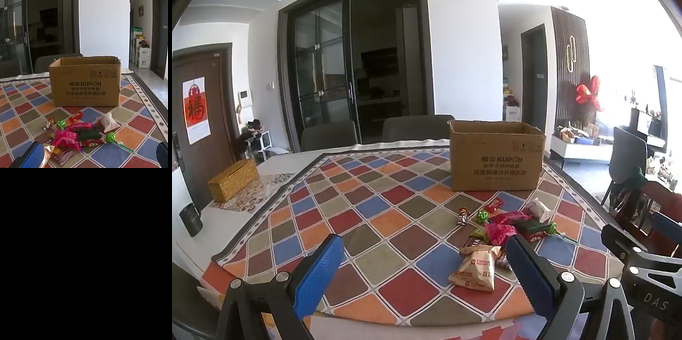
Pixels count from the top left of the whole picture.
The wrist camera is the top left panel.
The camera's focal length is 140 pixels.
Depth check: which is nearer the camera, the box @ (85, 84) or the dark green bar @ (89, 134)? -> Closer: the dark green bar
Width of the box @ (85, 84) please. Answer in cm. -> It's about 22.7cm across.
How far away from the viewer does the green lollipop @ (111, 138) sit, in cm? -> I'd say 31.1cm.
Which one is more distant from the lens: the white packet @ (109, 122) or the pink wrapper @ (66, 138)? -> The white packet sits farther back.
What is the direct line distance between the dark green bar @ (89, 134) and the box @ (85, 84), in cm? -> Roughly 18.2cm.
